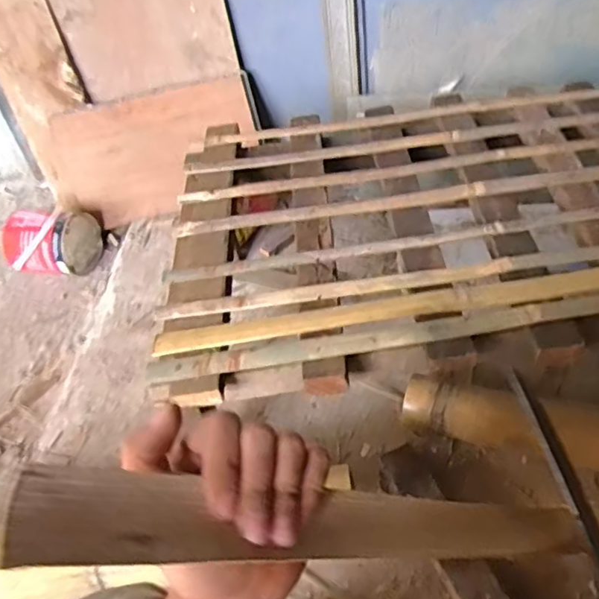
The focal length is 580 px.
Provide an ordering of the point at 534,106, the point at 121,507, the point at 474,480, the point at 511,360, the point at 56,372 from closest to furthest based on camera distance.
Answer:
the point at 121,507, the point at 511,360, the point at 474,480, the point at 534,106, the point at 56,372

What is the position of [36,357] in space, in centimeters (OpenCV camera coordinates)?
(-57.0, 12.5, 132.8)

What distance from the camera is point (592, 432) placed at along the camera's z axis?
0.856 meters

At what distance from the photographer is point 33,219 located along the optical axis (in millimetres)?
1450

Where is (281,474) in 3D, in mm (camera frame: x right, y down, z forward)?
(-8, 90, 306)

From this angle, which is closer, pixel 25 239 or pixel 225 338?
pixel 225 338

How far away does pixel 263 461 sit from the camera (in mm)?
303

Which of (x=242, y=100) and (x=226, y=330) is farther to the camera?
(x=242, y=100)

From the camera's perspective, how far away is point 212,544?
0.284 metres

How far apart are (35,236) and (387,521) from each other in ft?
4.187

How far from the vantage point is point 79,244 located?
1436mm

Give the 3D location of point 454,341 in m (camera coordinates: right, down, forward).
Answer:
(0.197, 0.052, 0.715)

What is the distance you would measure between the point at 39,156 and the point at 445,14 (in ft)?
3.579

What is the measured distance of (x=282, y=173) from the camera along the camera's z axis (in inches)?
44.16

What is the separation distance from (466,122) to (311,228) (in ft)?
1.247

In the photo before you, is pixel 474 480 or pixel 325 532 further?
pixel 474 480

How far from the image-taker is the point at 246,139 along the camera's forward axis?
46.95 inches

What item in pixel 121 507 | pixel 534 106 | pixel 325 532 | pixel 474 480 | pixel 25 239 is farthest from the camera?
pixel 25 239

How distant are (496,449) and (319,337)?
1.269 ft

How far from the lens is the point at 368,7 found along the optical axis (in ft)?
4.239

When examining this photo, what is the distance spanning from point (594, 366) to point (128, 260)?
3.452 ft

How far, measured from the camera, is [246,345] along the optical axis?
2.606 ft

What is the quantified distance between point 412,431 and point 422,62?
0.895 m
